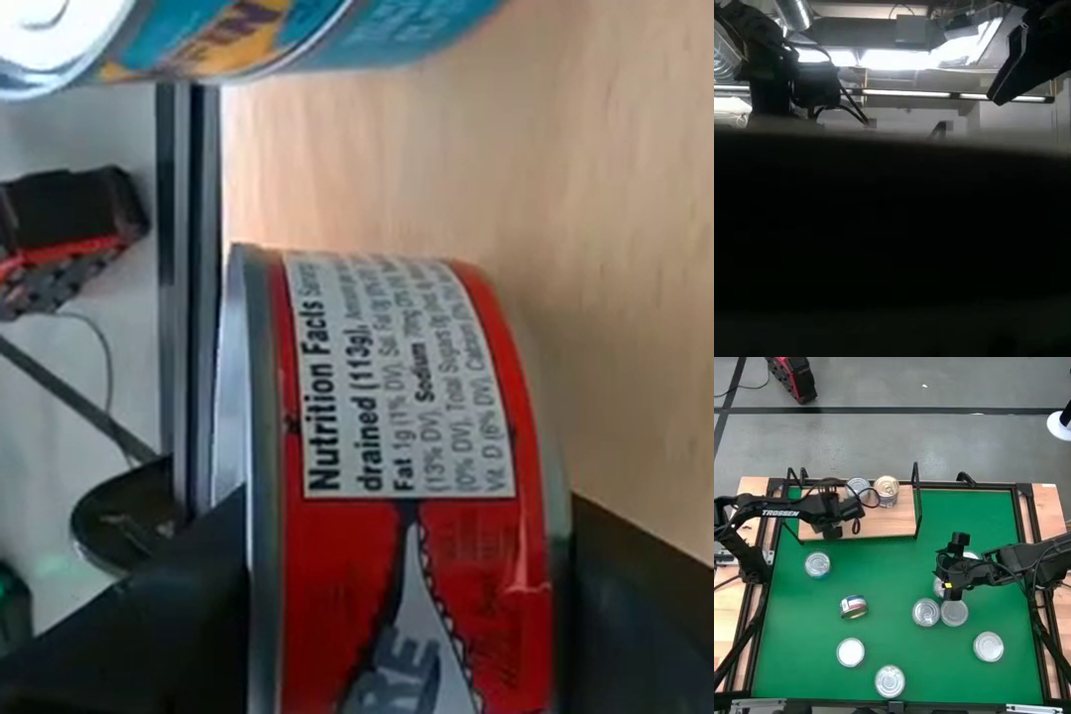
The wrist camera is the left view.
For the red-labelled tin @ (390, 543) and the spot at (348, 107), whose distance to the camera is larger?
spot at (348, 107)
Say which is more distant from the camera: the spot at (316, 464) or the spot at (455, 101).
spot at (455, 101)
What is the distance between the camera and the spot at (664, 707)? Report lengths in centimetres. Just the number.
7.2
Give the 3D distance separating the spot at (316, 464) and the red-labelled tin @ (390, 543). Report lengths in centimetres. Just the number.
1.0
